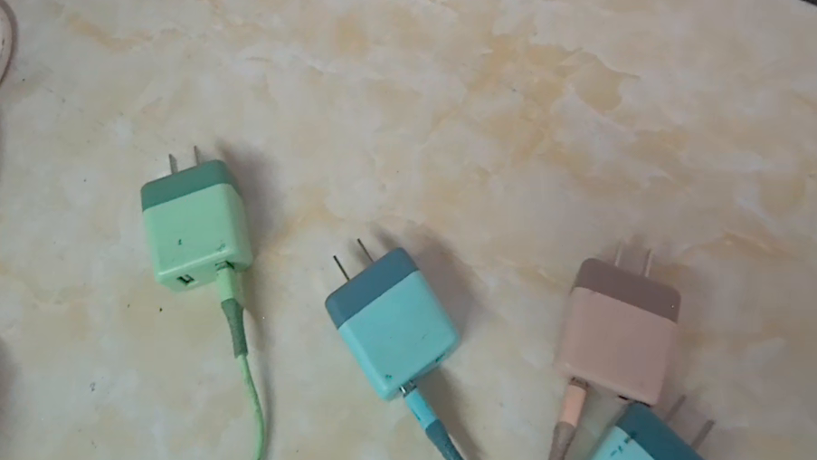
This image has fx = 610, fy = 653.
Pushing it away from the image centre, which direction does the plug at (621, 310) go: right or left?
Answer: right
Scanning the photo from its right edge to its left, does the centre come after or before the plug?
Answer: after
